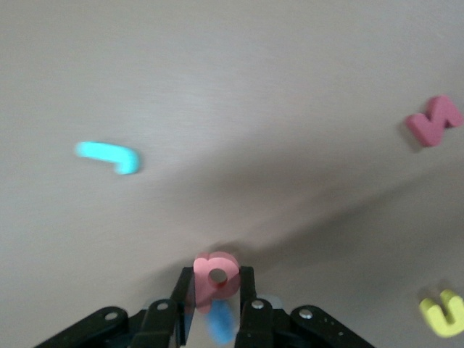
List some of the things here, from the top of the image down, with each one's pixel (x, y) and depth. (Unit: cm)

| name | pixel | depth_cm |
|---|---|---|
| blue foam piece | [126, 160] | 16.6 |
| blue foam piece | [220, 319] | 17.2 |
| yellow foam letter | [450, 325] | 18.2 |

